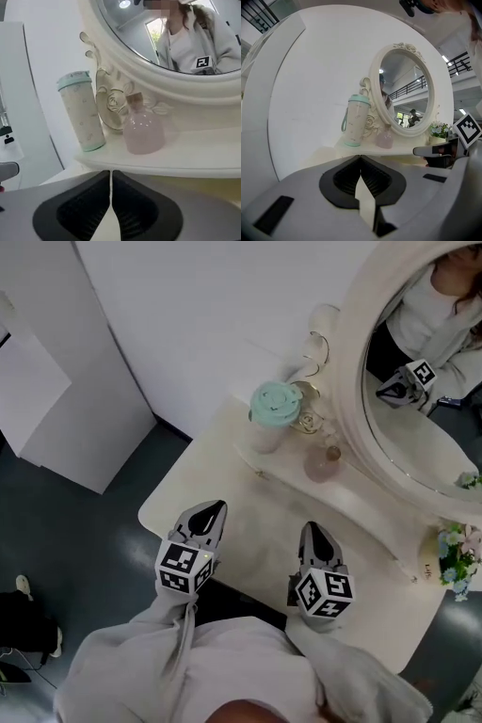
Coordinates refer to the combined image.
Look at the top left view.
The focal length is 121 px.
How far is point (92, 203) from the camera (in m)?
0.075
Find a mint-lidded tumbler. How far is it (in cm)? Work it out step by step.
Position in the image: (77, 111)
Opposite edges: (69, 116), (96, 107)
Size in the image = sqrt((96 - 69)**2 + (116 - 107)**2) = 28 px
Actual size ~ 6.7 cm
Depth = focal length * actual size / size in the image = 121 * 6.7 / 28 = 29.0 cm
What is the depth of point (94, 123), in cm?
28.2
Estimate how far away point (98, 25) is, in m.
0.264
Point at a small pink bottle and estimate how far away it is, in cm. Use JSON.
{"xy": [143, 130], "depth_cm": 20.1}
